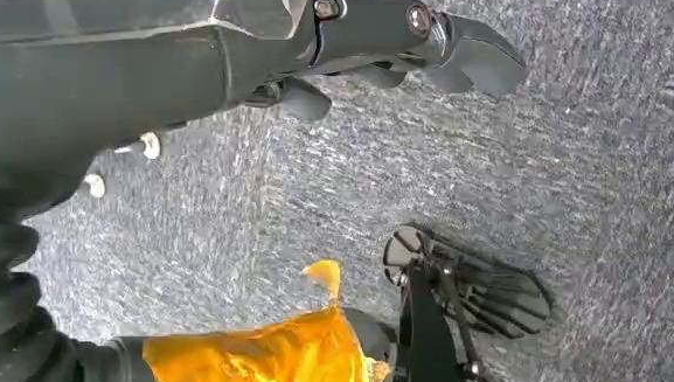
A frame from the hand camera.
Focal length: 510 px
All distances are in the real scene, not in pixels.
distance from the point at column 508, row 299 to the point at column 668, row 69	32.8 centimetres.
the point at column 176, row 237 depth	100.9 centimetres.
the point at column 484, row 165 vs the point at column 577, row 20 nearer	The point at column 577, row 20.
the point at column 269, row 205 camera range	86.0 centimetres.
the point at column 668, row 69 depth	50.7 centimetres.
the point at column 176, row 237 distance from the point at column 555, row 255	70.7 centimetres.
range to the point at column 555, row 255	60.9 centimetres.
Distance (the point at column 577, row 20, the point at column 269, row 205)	53.8 centimetres.
